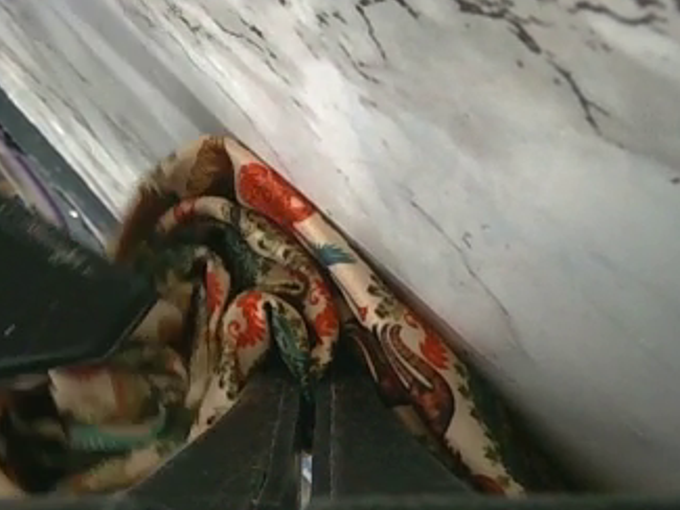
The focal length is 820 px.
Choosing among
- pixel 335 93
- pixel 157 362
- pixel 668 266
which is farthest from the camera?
pixel 157 362

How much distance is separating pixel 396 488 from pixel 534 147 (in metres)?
0.04

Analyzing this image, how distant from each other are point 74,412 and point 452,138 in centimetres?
8.3

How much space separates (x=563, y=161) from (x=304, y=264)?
0.06m

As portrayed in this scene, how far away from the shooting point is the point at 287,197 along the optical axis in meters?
0.12

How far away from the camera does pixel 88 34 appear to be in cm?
16.2

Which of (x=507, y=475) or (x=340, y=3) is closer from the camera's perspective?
(x=340, y=3)

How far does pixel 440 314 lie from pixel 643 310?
0.138 ft

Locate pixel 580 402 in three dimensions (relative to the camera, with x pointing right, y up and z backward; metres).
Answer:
(0.026, -0.016, -0.088)

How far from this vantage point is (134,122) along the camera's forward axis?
184 mm

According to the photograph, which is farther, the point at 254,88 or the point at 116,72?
the point at 116,72

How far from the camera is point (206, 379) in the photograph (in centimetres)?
12.6

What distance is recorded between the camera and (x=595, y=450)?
9.4cm

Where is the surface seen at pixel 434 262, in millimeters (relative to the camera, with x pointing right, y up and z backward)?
(11, -1, -96)

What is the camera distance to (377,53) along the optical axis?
0.07 m

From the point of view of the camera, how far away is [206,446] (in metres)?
0.10

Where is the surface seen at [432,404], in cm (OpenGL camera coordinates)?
(1.2, -1.9, -10.4)

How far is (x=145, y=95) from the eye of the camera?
15.9 cm

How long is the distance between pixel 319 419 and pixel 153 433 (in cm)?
3.6

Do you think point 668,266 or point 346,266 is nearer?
point 668,266

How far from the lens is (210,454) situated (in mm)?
92

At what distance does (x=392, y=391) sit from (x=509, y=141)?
2.04 inches

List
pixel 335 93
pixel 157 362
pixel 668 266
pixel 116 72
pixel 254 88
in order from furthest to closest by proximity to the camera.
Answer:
pixel 116 72 > pixel 157 362 > pixel 254 88 > pixel 335 93 > pixel 668 266
